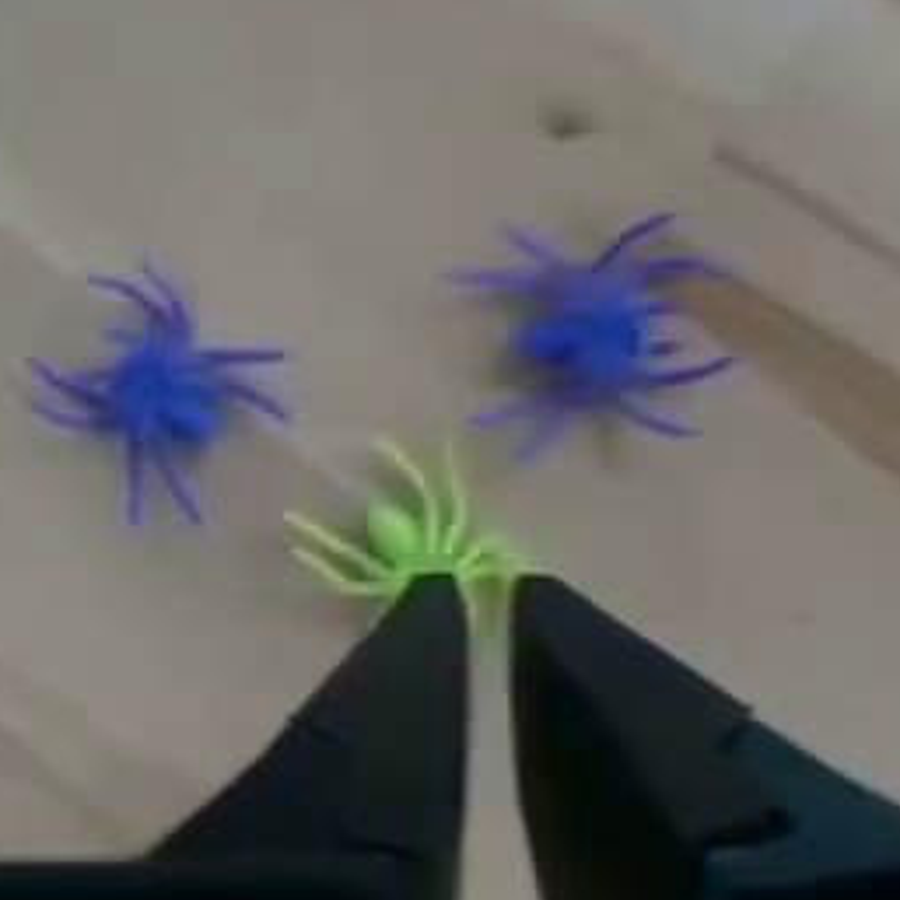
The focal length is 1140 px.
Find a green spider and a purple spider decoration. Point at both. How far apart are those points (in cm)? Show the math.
Green spider: pixel (418, 544), depth ≈ 14.8 cm
Purple spider decoration: pixel (145, 397), depth ≈ 14.9 cm
Offset across the image ≈ 4.1 cm
Depth offset = 14.9 - 14.8 = 0.1 cm
Distance = √(offset across the image² + depth offset²) = √(4.1² + 0.1²) = 4.1 cm
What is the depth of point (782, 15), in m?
0.135
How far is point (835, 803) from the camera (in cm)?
6.4
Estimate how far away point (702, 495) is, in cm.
14.3
